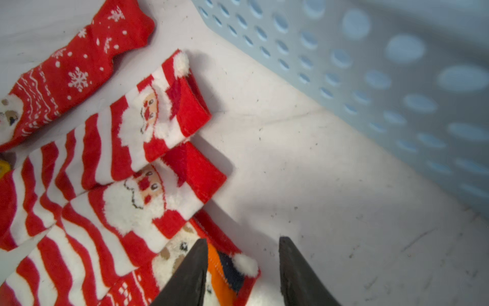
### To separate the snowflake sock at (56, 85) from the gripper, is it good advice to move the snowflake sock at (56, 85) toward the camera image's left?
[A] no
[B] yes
B

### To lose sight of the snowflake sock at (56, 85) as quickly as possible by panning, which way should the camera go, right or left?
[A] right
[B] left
A

